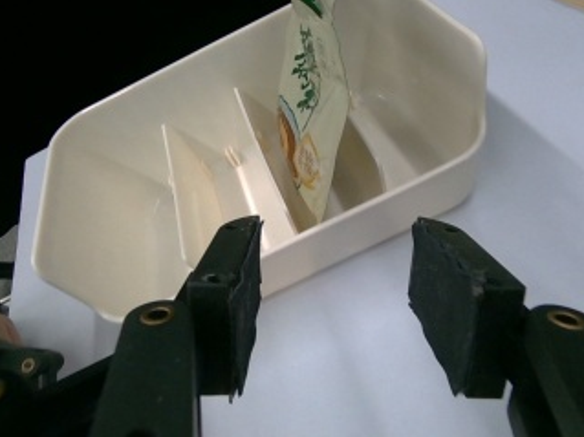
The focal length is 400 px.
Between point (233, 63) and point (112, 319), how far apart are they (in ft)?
0.57

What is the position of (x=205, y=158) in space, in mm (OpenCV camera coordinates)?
(-66, -47, 310)

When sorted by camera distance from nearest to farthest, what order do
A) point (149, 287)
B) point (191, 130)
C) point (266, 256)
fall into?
point (266, 256) < point (149, 287) < point (191, 130)

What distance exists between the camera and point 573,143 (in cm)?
23.3

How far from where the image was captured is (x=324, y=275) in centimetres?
24.0

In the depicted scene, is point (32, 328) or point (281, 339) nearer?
point (281, 339)

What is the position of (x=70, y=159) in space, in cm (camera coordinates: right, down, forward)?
(-14.1, -3.7, 25.4)

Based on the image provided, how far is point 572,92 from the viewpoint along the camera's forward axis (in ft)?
0.83

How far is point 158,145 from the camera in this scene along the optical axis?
29.1 cm

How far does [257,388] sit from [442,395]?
94 millimetres

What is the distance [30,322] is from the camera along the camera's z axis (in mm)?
301

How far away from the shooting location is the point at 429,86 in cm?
24.5

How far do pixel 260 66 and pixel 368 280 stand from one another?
159mm

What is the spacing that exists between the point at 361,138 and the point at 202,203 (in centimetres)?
11.5

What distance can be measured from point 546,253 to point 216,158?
0.752 ft

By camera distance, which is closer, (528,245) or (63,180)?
(528,245)

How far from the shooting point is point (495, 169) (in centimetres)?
24.1

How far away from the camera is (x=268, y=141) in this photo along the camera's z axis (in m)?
0.27

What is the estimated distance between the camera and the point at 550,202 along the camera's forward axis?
0.711 ft

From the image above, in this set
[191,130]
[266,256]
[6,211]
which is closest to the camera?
[266,256]

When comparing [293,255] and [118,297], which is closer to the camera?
[293,255]

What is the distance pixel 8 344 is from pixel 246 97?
0.651 ft

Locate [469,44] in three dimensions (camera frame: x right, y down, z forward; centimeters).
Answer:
(8.2, -8.1, 18.2)
